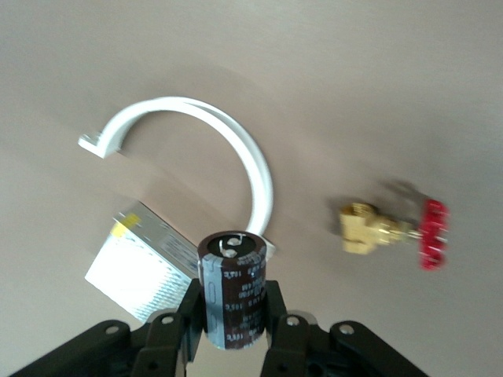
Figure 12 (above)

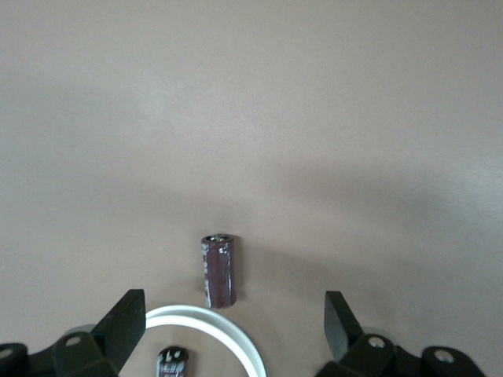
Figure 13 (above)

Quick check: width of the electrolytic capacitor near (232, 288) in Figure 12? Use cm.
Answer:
Looks like 2.7cm.
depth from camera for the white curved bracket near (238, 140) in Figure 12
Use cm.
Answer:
I'd say 23.1cm.
